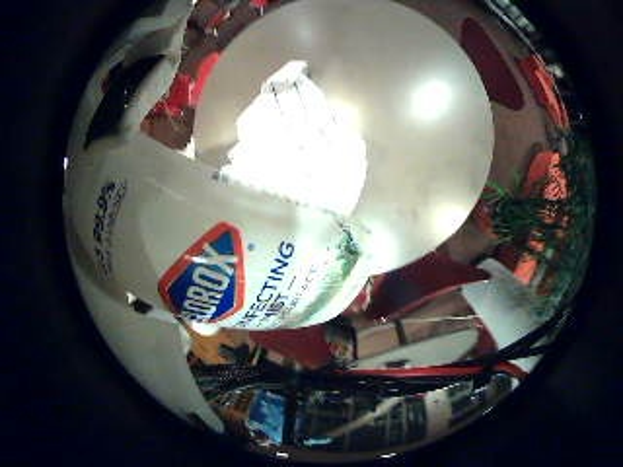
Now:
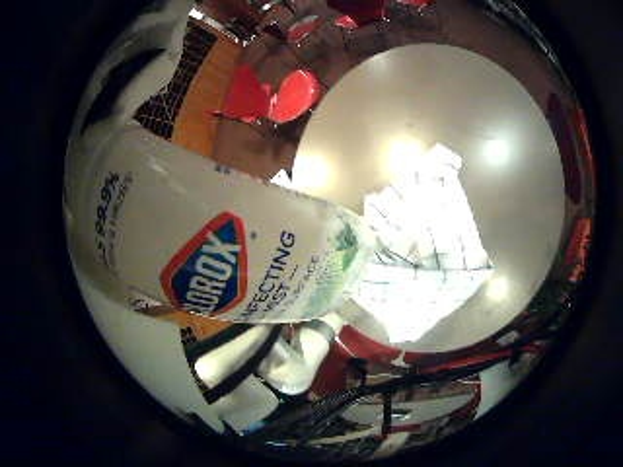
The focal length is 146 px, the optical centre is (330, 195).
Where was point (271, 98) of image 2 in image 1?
[189, 86]
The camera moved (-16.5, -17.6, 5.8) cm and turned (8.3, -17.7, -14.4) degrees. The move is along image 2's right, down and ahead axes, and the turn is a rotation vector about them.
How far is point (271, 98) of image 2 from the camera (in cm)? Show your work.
Match in image 1: (189, 86)
Lens distortion: too large to triangulate
Depth by eye ~ 101.9 cm
